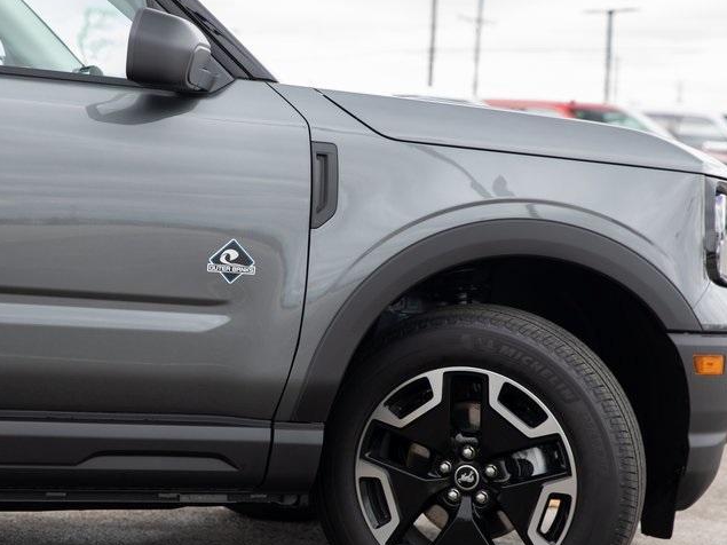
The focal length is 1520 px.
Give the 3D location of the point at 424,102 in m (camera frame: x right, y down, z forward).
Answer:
(0.16, -0.44, 3.92)

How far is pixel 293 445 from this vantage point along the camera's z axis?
3717mm

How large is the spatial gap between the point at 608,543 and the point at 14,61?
6.10 feet

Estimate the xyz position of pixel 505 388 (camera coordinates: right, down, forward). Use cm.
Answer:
(35, 29, 380)

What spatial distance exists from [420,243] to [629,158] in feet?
1.98

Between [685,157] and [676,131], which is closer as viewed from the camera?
[685,157]

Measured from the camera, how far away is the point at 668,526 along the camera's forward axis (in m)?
4.07

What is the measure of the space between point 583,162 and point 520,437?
715 millimetres

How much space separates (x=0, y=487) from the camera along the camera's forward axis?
358cm

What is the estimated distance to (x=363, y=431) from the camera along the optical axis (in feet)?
12.6

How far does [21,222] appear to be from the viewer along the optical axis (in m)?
3.48

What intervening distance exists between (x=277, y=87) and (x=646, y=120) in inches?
634

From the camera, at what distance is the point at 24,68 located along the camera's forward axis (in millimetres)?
3622

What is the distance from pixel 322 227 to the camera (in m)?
3.69

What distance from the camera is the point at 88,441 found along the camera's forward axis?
3580 mm

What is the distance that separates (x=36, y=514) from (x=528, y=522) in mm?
2010

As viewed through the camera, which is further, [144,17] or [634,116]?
[634,116]

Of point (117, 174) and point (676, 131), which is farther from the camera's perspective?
point (676, 131)

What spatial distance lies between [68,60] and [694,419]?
181 cm

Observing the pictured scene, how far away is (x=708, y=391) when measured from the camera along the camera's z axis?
153 inches

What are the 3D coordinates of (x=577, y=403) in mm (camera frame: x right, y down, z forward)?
(524, 321, 3736)
